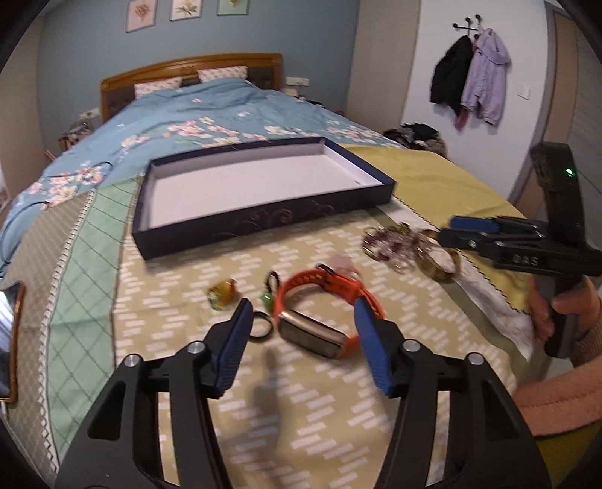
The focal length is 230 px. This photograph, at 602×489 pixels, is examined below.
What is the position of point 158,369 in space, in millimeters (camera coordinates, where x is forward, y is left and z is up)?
(63, 53, -46)

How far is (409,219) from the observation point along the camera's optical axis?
0.271 metres

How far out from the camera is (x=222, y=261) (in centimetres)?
19.0

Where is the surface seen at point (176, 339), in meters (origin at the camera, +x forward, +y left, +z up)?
(0.131, 0.086, -0.066)

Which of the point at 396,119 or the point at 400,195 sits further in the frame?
the point at 396,119

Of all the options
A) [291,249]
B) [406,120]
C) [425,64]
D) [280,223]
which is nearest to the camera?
[291,249]

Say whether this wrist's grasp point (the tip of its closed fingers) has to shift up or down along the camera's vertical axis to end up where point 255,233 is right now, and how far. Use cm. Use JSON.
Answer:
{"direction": "up", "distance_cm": 4.4}

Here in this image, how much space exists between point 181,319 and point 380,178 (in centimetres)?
29.1

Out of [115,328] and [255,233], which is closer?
[115,328]

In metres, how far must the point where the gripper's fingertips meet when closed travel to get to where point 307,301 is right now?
0.040

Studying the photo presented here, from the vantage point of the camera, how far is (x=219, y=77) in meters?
1.535

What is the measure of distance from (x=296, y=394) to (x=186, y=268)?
133mm

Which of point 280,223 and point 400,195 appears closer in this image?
point 280,223

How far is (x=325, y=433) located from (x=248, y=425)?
0.044 m

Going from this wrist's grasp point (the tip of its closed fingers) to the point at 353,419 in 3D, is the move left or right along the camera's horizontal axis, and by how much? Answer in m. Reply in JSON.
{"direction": "right", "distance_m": 0.030}

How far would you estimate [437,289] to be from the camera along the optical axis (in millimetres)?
188

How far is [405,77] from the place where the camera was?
5.075 feet

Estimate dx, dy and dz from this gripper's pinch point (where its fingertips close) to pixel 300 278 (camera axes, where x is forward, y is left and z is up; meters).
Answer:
(0.042, 0.002, 0.008)

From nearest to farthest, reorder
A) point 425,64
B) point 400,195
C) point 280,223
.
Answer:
point 280,223, point 400,195, point 425,64

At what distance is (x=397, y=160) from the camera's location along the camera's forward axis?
43.8 centimetres

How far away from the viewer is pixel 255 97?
151.1 centimetres

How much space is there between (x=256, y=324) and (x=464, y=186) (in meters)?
0.482

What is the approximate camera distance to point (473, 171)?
4.231ft

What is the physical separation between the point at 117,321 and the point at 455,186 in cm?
54.5

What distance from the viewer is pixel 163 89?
4.476 feet

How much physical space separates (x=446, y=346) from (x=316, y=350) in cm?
10.6

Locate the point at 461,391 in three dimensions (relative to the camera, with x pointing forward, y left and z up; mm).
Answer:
(52, -54, -50)
